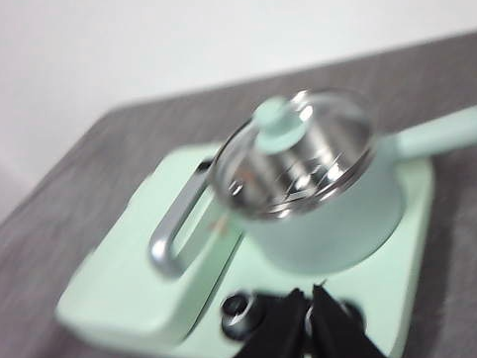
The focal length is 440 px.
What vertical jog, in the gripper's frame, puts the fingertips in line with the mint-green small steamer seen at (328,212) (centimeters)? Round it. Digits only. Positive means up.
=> -6
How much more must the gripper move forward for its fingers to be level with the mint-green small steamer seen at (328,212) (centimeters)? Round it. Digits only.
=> 21
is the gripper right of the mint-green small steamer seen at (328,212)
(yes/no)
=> no
